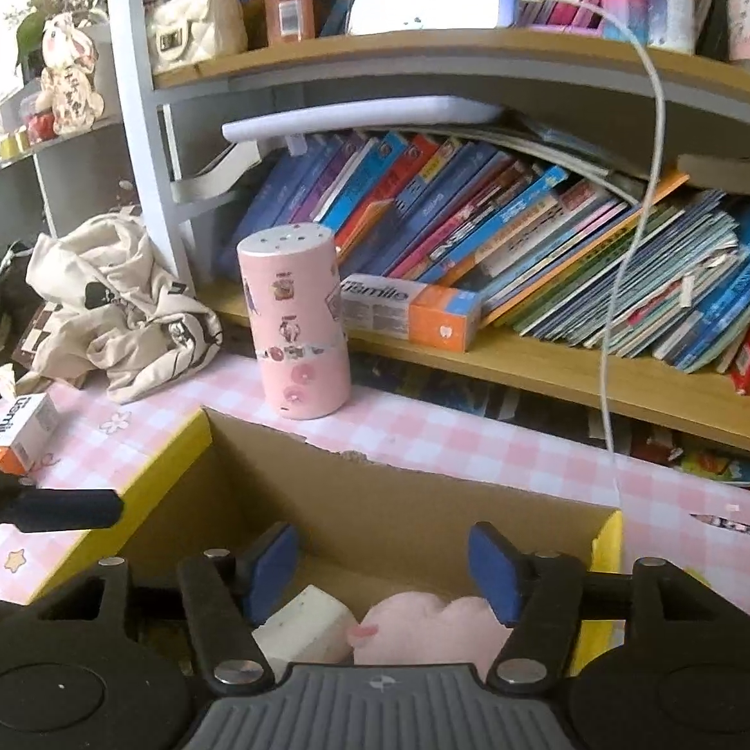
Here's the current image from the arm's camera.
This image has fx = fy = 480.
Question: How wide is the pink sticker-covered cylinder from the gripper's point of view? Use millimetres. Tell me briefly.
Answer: roughly 81 millimeters

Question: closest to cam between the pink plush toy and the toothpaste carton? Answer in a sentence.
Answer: I'd say the pink plush toy.

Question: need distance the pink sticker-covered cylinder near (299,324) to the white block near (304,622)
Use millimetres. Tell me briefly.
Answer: Roughly 238 millimeters in a straight line.

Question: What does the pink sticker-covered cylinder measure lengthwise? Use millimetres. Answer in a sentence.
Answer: It measures roughly 180 millimeters.

